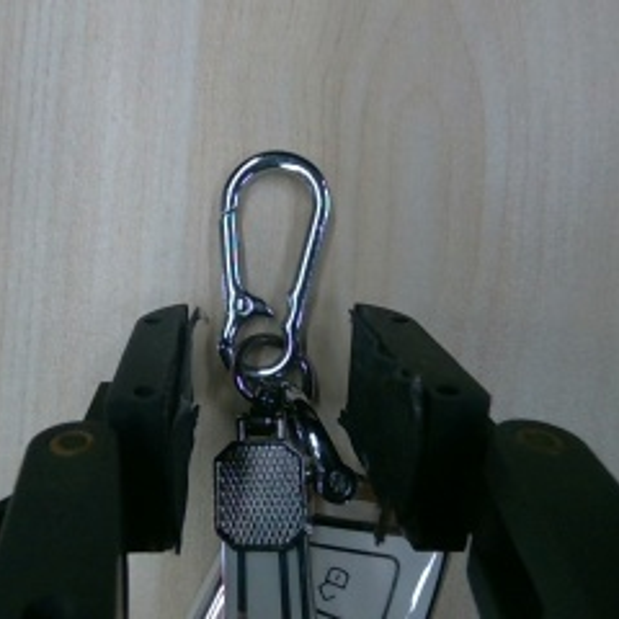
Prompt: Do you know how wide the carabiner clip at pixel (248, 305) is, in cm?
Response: 1.7 cm.

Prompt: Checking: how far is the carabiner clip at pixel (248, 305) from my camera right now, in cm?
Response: 9.8 cm.

